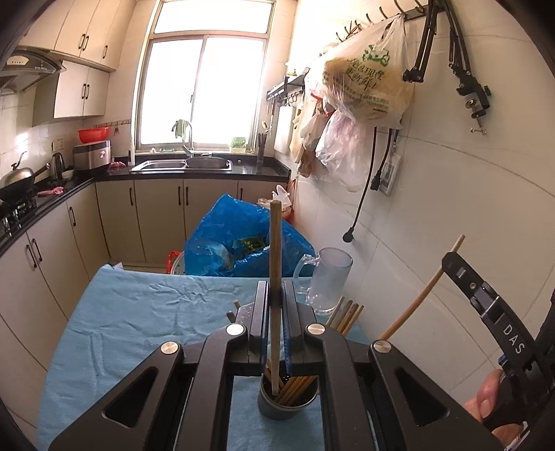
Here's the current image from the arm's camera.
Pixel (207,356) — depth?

Roughly 61mm.

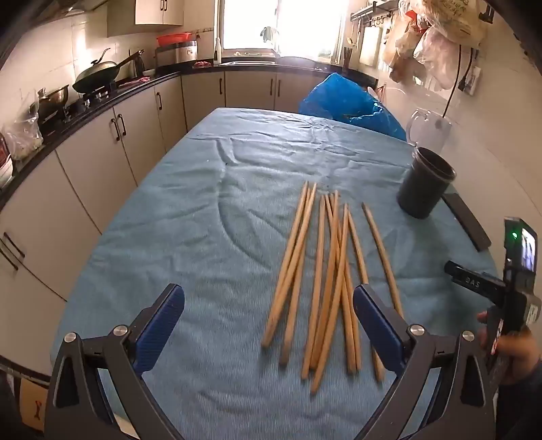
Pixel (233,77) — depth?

Roughly 1190mm.

